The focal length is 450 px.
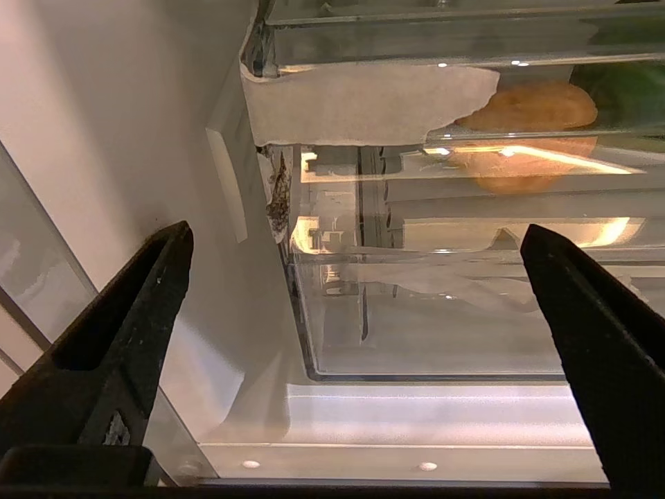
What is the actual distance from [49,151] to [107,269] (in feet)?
0.106

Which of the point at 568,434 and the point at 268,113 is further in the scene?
the point at 568,434

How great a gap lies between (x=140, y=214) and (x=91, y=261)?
0.019 metres

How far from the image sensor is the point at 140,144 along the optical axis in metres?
0.119

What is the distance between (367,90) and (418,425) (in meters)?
0.161

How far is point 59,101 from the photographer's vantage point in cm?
9.6

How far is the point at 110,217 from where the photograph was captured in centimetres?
11.4

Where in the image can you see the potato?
(531, 108)

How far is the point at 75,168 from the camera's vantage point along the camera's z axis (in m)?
0.106

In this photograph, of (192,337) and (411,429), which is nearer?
(192,337)

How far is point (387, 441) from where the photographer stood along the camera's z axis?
21.0cm

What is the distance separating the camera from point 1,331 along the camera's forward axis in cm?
18.5

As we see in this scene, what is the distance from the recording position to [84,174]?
0.108 metres

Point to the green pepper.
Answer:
(654,91)

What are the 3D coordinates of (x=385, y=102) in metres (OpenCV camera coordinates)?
(0.013, -0.037, 0.113)

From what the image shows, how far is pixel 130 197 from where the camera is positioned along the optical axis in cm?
11.5

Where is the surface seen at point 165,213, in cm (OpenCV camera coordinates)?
(-4.6, -1.0, 12.3)

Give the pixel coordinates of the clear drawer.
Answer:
(501, 332)
